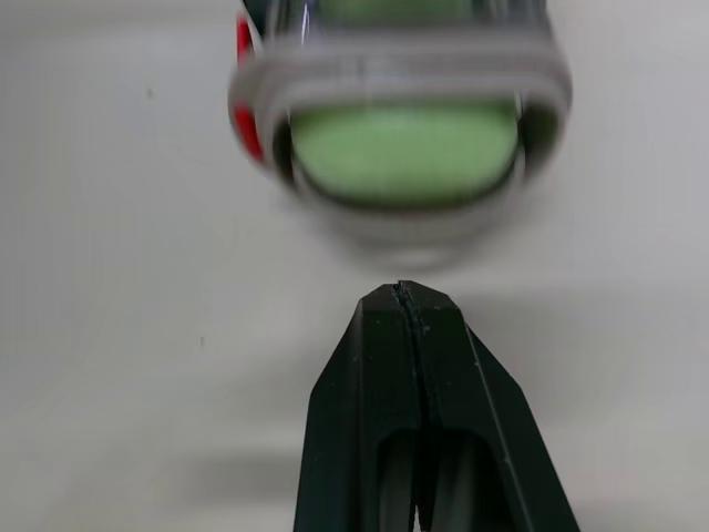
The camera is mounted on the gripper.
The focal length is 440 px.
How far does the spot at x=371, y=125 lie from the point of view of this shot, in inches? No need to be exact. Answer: 4 inches from the camera.
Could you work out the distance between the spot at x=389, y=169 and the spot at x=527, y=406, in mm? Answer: They're about 63 millimetres apart.
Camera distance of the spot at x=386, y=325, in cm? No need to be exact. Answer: Close to 7 centimetres.
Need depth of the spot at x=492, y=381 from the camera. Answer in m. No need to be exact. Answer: Roughly 0.06 metres from the viewpoint.
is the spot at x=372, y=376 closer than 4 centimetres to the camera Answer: No.
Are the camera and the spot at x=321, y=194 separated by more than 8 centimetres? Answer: Yes.
